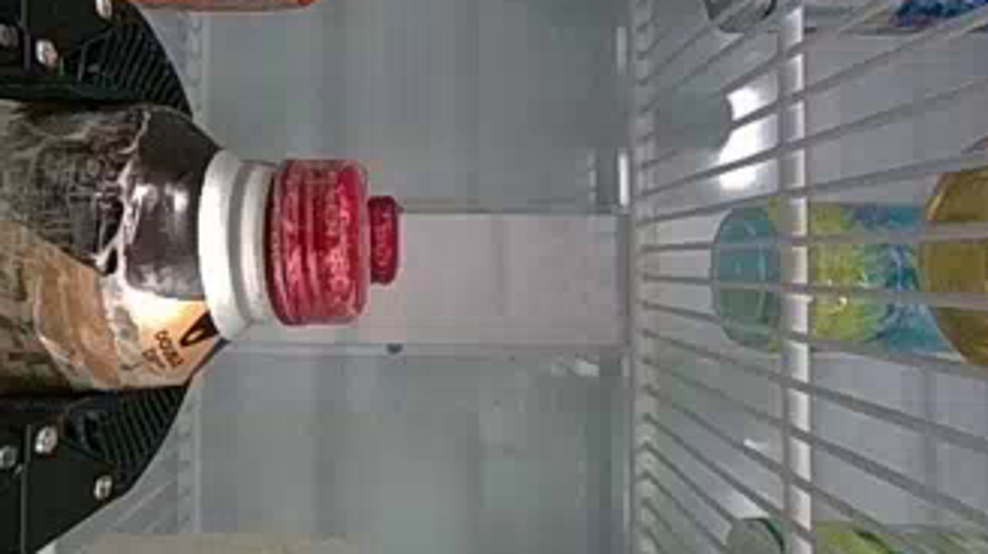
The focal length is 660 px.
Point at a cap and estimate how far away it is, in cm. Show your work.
Position in the image: (326, 239)
Endpoints: (332, 161), (332, 323)
Span in pixels = 323 − 161 = 162 px
True span ≈ 3.8 cm
Depth = focal length × true span ÷ span in pixels = 660 × 3.8 ÷ 162 = 15.5 cm
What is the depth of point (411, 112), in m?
0.431
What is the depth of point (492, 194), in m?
0.428
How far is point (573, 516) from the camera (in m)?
0.418
